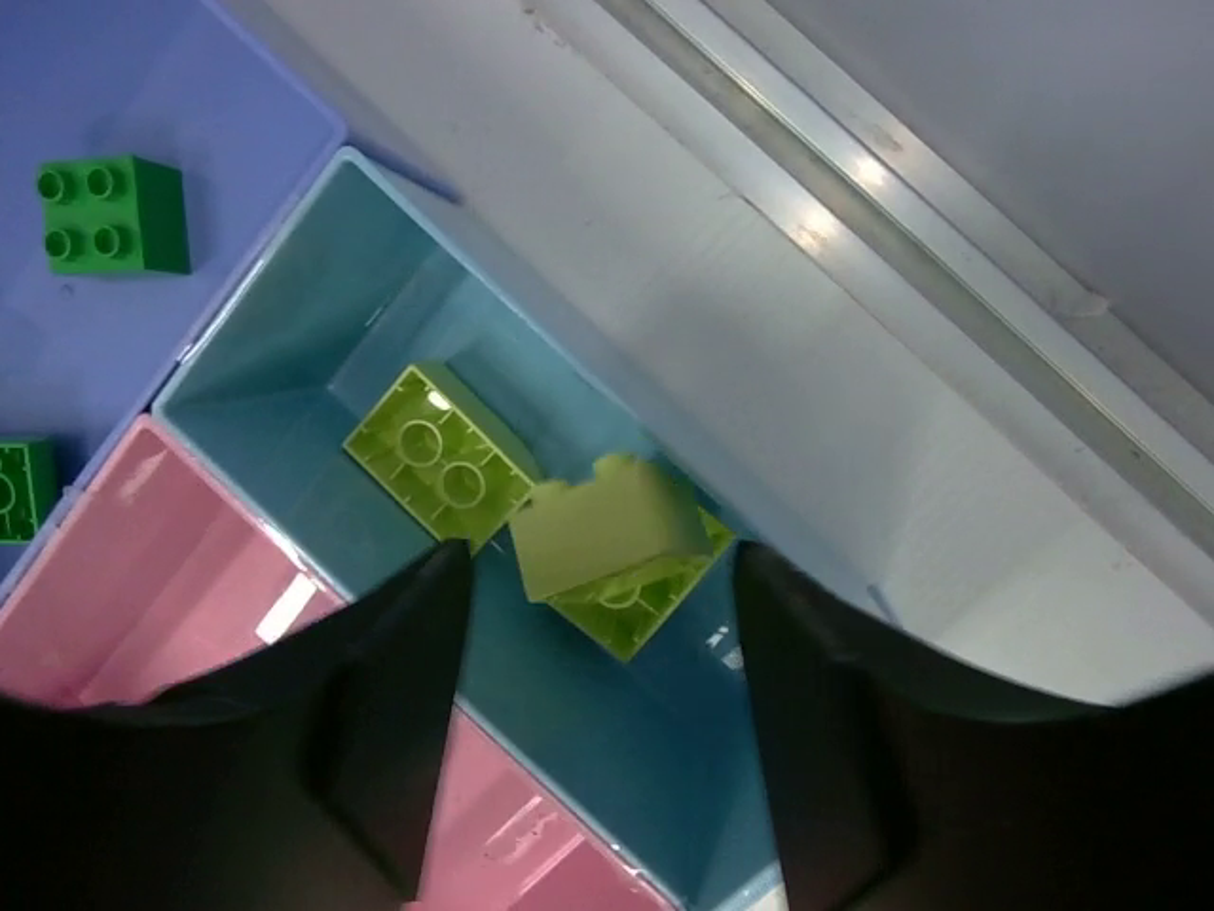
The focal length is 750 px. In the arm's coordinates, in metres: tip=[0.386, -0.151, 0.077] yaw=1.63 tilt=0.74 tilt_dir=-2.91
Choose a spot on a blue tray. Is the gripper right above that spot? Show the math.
Blue tray: pixel (158, 80)
Where the gripper would land: (618, 529)
Gap right in the picture ≈ -0.145 m
Gap up in the picture ≈ 0.123 m
Picture right, in the arm's axes = (cos(yaw), sin(yaw)) = (cos(1.63), sin(1.63)) = (-0.059, 0.998)
Picture up, in the arm's axes = (-sin(yaw), cos(yaw)) = (-0.998, -0.059)
Move = gap right * picture right + gap up * picture up = -0.145 * (-0.059, 0.998) + 0.123 * (-0.998, -0.059) = (-0.114, -0.152) m
Goal = tip + move = (0.386, -0.151) + (-0.114, -0.152) = (0.272, -0.303) m
Distance to move = sqrt((-0.114)^2 + (-0.152)^2) = 0.190 m
Lined up (within 0.02 m)? 0.190 >= 0.02, so no
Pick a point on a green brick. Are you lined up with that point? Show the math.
Green brick: pixel (431, 445)
Where the gripper would land: (618, 529)
Gap right in the picture ≈ -0.053 m
Gap up in the picture ≈ 0.016 m
Picture right, in the arm's axes = (cos(yaw), sin(yaw)) = (cos(1.63), sin(1.63)) = (-0.059, 0.998)
Picture up, in the arm's axes = (-sin(yaw), cos(yaw)) = (-0.998, -0.059)
Move = gap right * picture right + gap up * picture up = -0.053 * (-0.059, 0.998) + 0.016 * (-0.998, -0.059) = (-0.013, -0.054) m
Goal = tip + move = (0.386, -0.151) + (-0.013, -0.054) = (0.373, -0.205) m
Distance to move = sqrt((-0.013)^2 + (-0.054)^2) = 0.056 m
Lined up (within 0.02 m)? 0.056 >= 0.02, so no
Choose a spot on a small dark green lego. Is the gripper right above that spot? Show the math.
Small dark green lego: pixel (110, 209)
Where the gripper would land: (618, 529)
Gap right in the picture ≈ -0.148 m
Gap up in the picture ≈ 0.082 m
Picture right, in the arm's axes = (cos(yaw), sin(yaw)) = (cos(1.63), sin(1.63)) = (-0.059, 0.998)
Picture up, in the arm's axes = (-sin(yaw), cos(yaw)) = (-0.998, -0.059)
Move = gap right * picture right + gap up * picture up = -0.148 * (-0.059, 0.998) + 0.082 * (-0.998, -0.059) = (-0.073, -0.153) m
Goal = tip + move = (0.386, -0.151) + (-0.073, -0.153) = (0.313, -0.304) m
Distance to move = sqrt((-0.073)^2 + (-0.153)^2) = 0.170 m
Lined up (within 0.02 m)? 0.170 >= 0.02, so no
